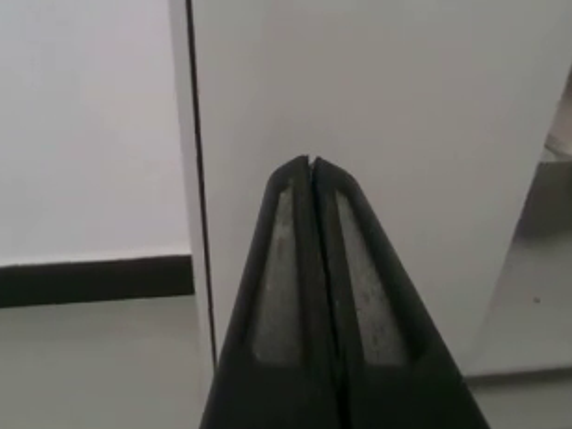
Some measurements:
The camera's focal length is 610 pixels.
How far is the point at (472, 361) from me, looking through this camera? [centimeters] Round it. Don't use digits. sixty-three centimetres
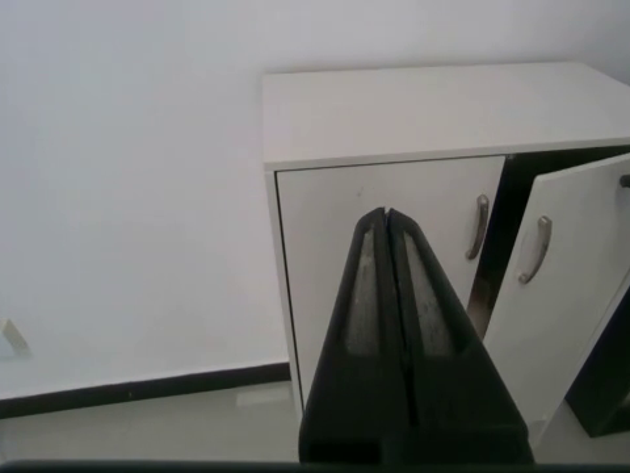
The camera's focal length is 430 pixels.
How far is the point at (89, 267) from me, looking through this camera? [centimeters] Round it. Don't use digits. eighty-four centimetres
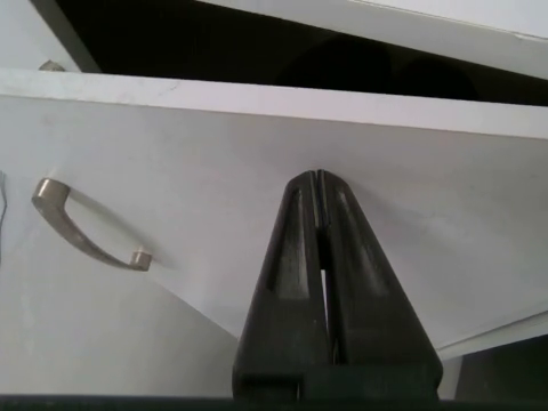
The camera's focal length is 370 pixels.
How far is the point at (231, 148) from me, looking through this camera? [centimeters] Round it. Don't use digits. fifteen centimetres
